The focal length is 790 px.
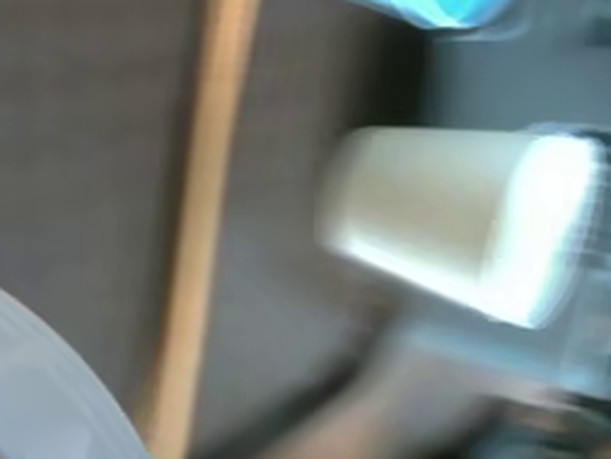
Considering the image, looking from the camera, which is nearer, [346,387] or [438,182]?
[438,182]

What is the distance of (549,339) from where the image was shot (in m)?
0.405

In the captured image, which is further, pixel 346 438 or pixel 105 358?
pixel 346 438

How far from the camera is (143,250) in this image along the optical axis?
0.268m

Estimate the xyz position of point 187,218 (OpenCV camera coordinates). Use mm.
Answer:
(-44, -4, 285)

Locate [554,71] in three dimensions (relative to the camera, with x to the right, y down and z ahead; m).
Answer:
(0.106, -0.068, 0.376)

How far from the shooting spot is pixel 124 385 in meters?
0.274

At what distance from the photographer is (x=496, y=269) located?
0.309m

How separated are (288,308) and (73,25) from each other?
0.179 metres

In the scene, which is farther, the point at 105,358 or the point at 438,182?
the point at 438,182

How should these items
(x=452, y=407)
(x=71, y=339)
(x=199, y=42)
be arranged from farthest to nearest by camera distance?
(x=452, y=407) > (x=199, y=42) > (x=71, y=339)

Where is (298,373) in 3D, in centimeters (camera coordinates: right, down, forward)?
(-0.4, 7.0, 38.4)

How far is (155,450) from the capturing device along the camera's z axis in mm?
295

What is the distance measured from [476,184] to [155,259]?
0.393 ft

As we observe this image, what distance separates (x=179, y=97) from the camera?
268 millimetres

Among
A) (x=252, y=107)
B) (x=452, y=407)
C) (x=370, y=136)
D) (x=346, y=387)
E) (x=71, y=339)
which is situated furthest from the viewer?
(x=452, y=407)

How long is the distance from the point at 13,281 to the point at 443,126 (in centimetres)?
24.5

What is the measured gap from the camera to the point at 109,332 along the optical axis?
10.30 inches

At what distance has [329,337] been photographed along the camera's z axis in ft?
1.324

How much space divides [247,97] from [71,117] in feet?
0.290

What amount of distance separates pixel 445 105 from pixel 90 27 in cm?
21.6

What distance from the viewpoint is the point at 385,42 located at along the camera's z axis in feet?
1.244

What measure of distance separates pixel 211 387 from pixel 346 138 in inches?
5.11
